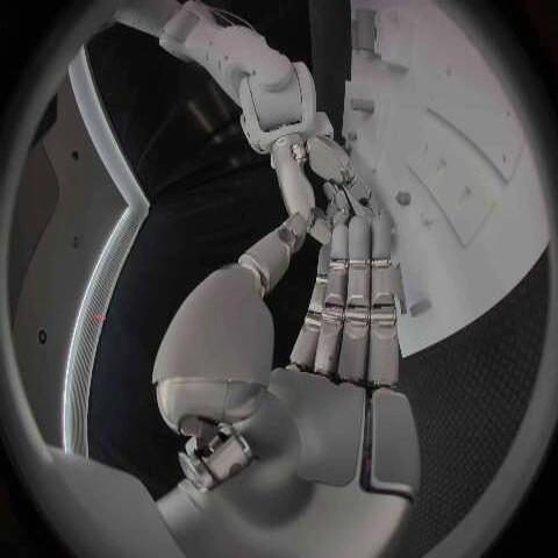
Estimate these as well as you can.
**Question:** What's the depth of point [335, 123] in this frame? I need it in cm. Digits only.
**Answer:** 33.6

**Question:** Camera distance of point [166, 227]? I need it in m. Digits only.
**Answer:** 1.024

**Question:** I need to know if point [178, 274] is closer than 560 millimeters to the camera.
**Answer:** Nope

